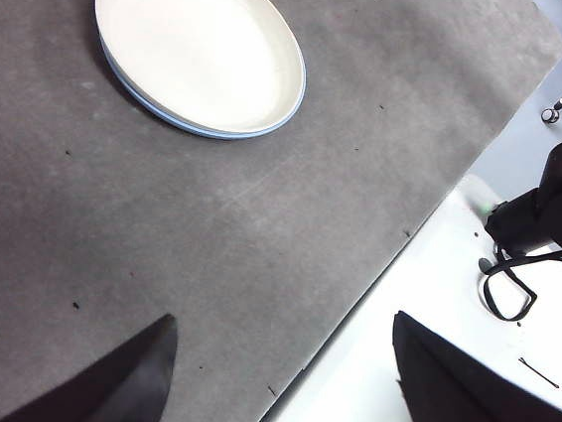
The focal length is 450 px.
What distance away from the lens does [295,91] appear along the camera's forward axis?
46.4 cm

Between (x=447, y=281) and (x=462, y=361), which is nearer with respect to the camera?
(x=462, y=361)

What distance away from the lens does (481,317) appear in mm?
468

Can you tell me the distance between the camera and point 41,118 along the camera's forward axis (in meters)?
0.36

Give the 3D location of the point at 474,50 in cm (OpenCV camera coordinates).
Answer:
(28.8, -24.0, 67.7)

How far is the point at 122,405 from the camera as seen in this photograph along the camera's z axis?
0.09 metres

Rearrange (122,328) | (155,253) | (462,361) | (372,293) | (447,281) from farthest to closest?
1. (447,281)
2. (372,293)
3. (155,253)
4. (122,328)
5. (462,361)

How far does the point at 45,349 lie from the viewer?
11.82 inches

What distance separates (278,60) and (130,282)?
28.2 centimetres

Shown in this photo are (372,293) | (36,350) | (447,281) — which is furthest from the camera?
(447,281)

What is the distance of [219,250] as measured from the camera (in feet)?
1.25

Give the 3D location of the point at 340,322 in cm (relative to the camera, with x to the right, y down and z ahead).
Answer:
(5.3, 9.9, 40.0)

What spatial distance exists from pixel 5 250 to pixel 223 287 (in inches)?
6.17

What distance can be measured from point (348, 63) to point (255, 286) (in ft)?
1.02

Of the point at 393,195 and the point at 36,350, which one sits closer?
the point at 36,350

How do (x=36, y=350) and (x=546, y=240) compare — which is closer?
(x=36, y=350)

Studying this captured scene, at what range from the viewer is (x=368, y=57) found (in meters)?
0.57

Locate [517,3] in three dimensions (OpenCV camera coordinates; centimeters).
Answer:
(41.9, -36.8, 80.1)

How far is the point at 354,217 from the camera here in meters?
0.46

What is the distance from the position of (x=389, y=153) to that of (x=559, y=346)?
0.938 feet

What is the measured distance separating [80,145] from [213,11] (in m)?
0.21

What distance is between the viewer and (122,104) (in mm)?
396

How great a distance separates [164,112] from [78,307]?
0.17 metres
